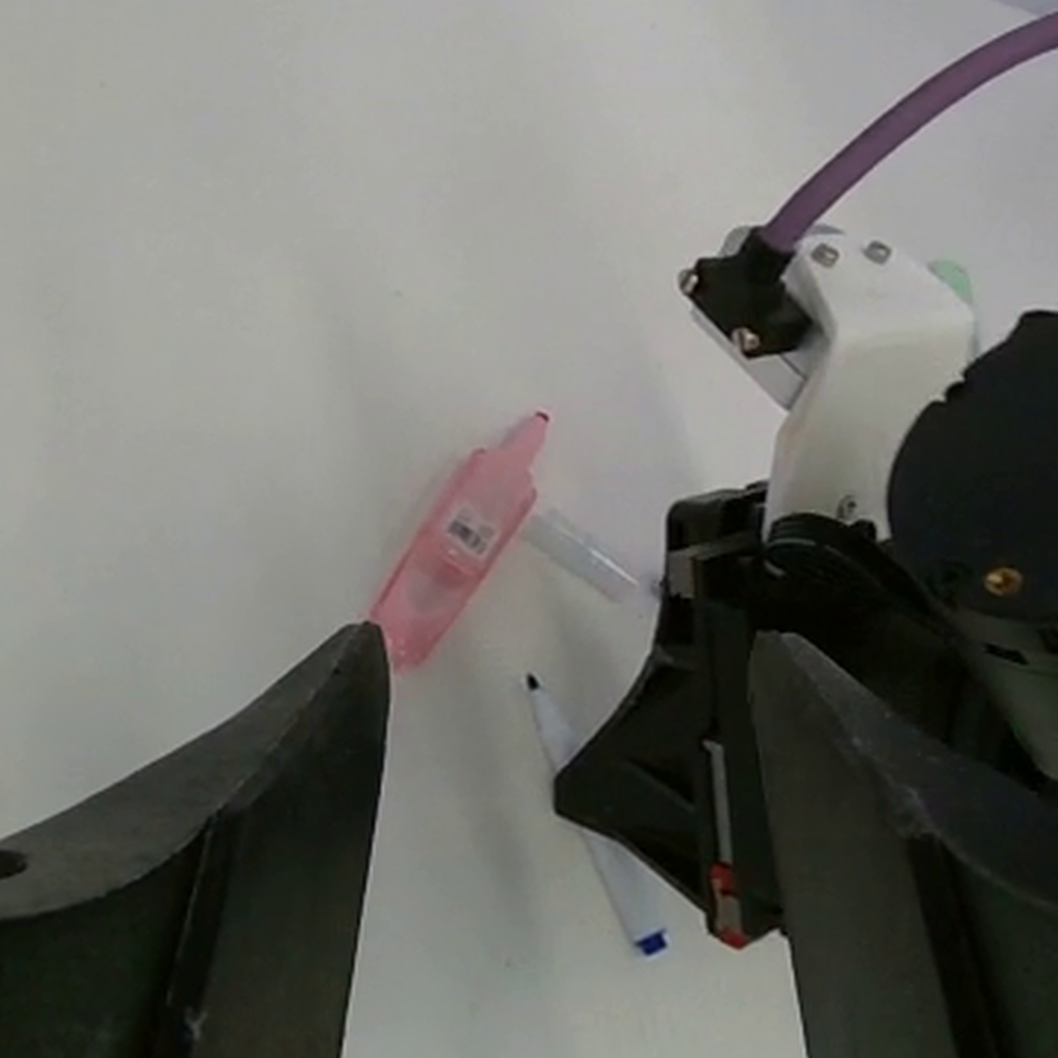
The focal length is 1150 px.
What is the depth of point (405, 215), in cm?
42.2
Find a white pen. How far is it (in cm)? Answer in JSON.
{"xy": [549, 722], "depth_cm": 34.5}
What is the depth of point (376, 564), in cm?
34.4
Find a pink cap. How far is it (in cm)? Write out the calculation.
Location: (461, 546)
Opposite edges: (426, 512), (497, 560)
Size in pixels = √((497 - 426)² + (560 - 512)²) = 86 px
Actual size ≈ 2.6 cm
Depth = focal length × actual size / size in pixels = 1150 × 2.6 / 86 = 34.8 cm
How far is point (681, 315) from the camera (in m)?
0.47
